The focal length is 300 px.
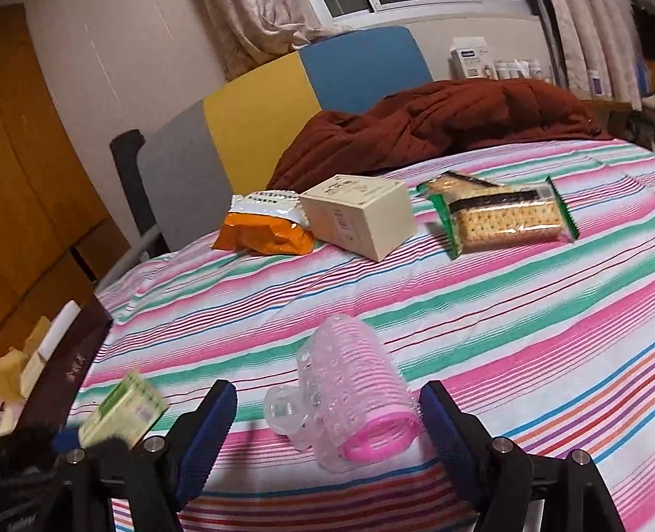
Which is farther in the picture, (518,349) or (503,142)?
(503,142)

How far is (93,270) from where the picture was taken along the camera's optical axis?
1.121 m

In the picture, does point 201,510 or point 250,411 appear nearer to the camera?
point 201,510

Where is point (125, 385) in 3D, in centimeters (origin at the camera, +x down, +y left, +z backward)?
(7.7, 14.0, -15.8)

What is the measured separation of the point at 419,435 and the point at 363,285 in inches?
4.93

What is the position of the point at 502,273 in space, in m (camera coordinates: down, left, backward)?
(0.002, -0.117, -0.175)

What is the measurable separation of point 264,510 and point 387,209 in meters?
0.213

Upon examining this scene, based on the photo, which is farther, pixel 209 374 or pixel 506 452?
pixel 209 374

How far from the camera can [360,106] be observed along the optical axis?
837 millimetres

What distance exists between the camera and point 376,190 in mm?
231

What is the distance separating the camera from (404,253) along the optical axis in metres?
0.235

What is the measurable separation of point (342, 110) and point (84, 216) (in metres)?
1.336

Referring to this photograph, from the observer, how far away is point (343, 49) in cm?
78.7

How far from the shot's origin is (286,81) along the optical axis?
83.9 centimetres

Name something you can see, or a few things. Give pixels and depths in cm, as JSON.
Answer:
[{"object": "pink hair roller", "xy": [357, 398], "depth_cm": 10.2}]

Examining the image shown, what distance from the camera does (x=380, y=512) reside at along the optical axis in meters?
0.084

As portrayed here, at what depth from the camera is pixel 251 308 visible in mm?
247

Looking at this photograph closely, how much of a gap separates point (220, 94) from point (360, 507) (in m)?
1.147
